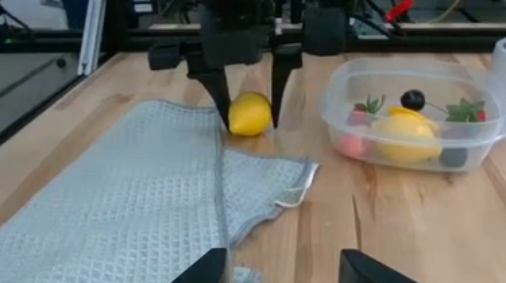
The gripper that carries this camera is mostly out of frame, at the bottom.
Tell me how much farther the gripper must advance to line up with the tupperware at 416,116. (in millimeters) 282 mm
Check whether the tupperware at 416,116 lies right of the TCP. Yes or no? Yes
